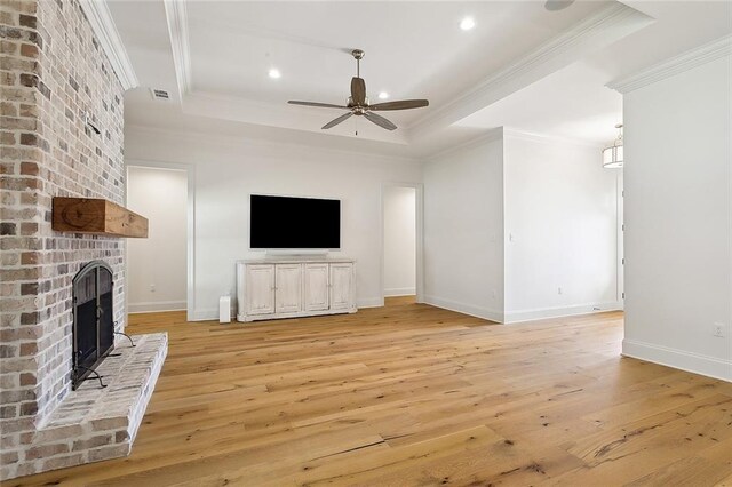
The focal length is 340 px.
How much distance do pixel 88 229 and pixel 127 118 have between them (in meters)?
3.42

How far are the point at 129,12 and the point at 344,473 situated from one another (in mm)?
3336

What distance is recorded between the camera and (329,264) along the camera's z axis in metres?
5.48

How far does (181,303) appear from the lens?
5.88 meters

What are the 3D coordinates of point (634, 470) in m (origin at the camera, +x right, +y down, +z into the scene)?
(1.29, 1.09, 1.65)

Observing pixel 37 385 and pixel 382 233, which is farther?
pixel 382 233

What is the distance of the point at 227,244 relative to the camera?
17.3 ft

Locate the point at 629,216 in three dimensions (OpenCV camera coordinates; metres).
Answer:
(2.67, -0.27, 3.47)

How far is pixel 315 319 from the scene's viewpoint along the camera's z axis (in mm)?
5133

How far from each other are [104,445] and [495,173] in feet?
16.5

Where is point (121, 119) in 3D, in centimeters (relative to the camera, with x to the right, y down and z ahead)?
(-245, -124, 344)

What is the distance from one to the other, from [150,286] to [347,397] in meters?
4.77

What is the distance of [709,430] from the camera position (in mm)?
2016

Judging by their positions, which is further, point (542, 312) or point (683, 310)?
point (542, 312)

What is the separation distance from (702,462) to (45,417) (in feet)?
10.9

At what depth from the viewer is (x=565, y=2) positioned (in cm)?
265

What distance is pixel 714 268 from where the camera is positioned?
9.39ft

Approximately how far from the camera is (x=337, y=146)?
577 centimetres

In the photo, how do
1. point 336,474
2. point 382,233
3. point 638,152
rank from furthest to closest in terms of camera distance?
point 382,233
point 638,152
point 336,474

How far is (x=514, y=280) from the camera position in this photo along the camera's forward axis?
492cm

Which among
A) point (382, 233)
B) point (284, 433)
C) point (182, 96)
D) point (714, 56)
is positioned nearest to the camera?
point (284, 433)

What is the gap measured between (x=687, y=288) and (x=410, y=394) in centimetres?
267

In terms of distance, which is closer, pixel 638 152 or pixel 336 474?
pixel 336 474
